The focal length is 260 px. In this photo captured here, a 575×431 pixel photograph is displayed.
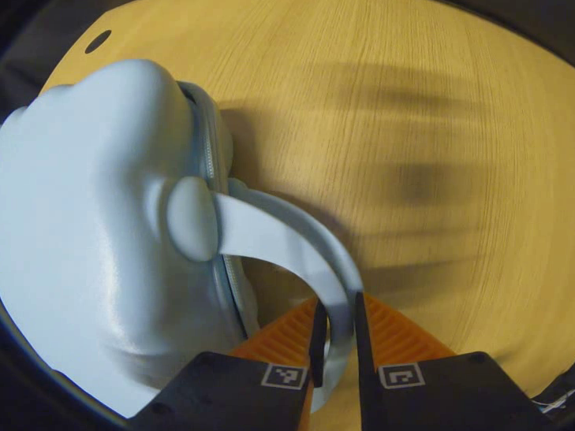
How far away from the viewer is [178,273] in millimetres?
93

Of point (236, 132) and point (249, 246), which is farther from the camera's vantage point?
point (236, 132)

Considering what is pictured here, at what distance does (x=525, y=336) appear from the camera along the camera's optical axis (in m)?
0.154

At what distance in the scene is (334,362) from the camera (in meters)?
0.123

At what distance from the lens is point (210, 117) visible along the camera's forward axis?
0.365 ft

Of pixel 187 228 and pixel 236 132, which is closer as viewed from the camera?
pixel 187 228

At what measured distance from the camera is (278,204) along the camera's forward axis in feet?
0.447

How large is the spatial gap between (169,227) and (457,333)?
238 mm

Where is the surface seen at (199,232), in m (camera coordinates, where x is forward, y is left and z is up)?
(0.093, 0.034, -0.008)

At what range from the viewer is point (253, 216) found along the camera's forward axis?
104mm

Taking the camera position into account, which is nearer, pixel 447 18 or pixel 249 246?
pixel 249 246

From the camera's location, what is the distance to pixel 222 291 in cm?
11.3

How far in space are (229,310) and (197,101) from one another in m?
0.118

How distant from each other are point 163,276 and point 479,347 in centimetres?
27.0

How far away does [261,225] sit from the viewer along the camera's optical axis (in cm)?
10.4

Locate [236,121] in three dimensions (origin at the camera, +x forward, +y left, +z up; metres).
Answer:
(0.185, 0.043, 0.082)

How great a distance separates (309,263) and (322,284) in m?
0.013
